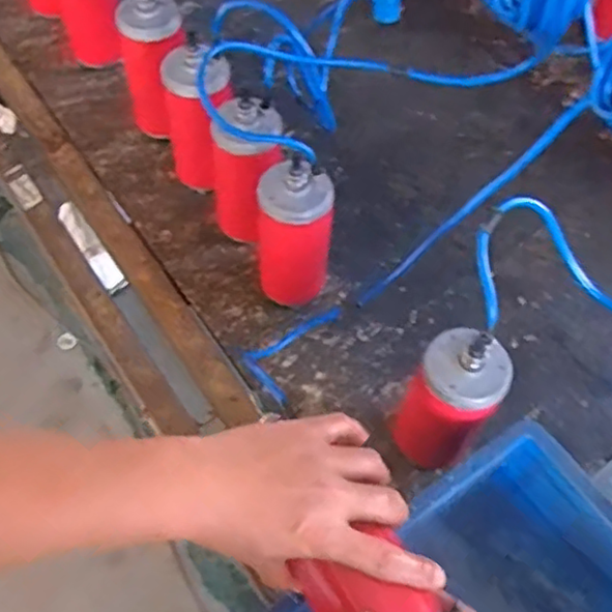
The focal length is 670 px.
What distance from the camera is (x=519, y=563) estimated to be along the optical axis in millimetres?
577

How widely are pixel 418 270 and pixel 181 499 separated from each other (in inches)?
19.45

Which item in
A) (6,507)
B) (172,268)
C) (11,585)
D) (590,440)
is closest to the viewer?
(6,507)

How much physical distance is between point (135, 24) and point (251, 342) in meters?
0.38

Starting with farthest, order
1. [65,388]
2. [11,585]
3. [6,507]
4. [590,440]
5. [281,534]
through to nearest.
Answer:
[65,388], [11,585], [590,440], [281,534], [6,507]

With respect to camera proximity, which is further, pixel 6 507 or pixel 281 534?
pixel 281 534

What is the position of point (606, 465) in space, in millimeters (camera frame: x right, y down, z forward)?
(318, 169, 703)

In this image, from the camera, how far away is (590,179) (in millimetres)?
923

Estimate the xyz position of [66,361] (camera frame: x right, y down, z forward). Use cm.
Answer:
(-55.4, 13.1, 154.9)

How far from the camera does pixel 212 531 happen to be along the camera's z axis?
399 mm

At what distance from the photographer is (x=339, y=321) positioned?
2.547 feet

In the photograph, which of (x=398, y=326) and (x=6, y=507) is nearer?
(x=6, y=507)

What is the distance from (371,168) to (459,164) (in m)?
0.13

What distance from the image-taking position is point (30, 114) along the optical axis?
90.5cm

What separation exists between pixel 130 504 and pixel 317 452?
0.416 ft

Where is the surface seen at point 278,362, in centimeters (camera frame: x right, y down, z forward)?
(-3.1, 6.4, 74.6)

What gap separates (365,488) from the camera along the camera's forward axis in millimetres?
446

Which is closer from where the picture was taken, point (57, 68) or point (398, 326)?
point (398, 326)

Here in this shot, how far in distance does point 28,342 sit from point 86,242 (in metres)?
0.29

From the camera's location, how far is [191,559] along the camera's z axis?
4.342 feet

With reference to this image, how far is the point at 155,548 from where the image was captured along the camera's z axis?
1319 millimetres

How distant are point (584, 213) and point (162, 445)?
700 millimetres

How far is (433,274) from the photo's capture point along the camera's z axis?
81.5cm
